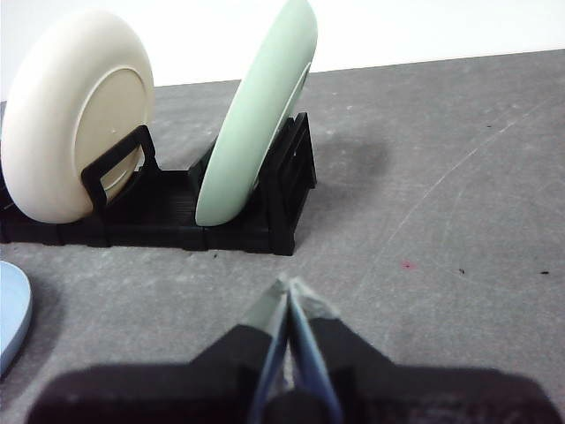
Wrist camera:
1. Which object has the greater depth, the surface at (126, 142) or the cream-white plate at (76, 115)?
The surface at (126, 142) lies farther out.
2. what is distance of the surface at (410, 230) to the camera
Estimated at 33.4 cm.
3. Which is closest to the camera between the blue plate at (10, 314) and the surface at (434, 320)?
I'd say the surface at (434, 320).
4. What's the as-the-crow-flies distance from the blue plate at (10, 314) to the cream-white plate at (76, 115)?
roughly 16.1 cm
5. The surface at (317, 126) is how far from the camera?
About 54.3 cm from the camera.
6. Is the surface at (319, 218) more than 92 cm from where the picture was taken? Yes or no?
No
